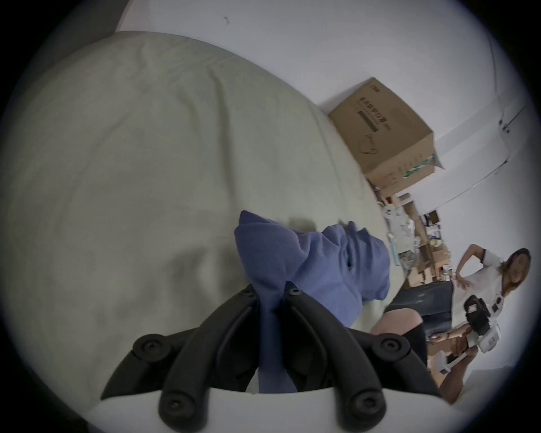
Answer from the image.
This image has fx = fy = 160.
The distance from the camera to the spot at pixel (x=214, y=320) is 6 centimeters.
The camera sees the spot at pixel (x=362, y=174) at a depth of 78 centimeters.
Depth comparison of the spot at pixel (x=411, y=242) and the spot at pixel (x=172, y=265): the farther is the spot at pixel (x=411, y=242).
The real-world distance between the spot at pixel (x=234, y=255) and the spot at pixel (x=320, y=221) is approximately 18 centimeters.
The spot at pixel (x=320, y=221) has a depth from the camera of 28 centimeters.
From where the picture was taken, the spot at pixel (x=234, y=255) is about 16 centimeters away.
